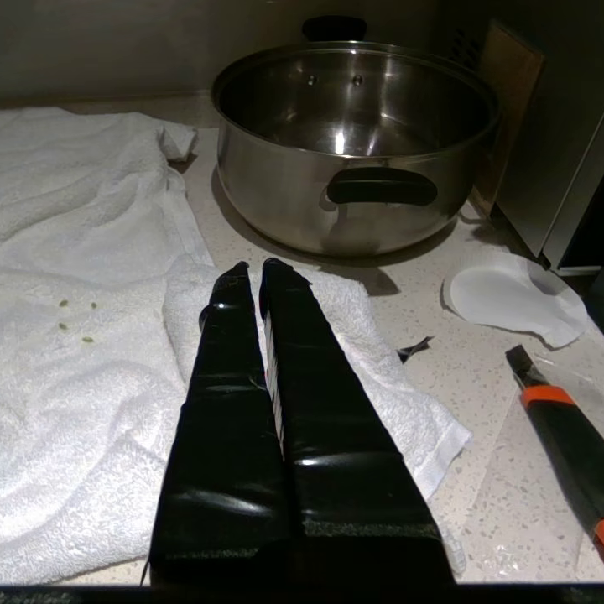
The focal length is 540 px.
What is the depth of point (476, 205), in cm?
54.6
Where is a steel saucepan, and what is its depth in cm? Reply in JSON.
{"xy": [358, 118], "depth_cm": 58.7}
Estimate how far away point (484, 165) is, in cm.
52.3
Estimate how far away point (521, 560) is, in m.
0.306
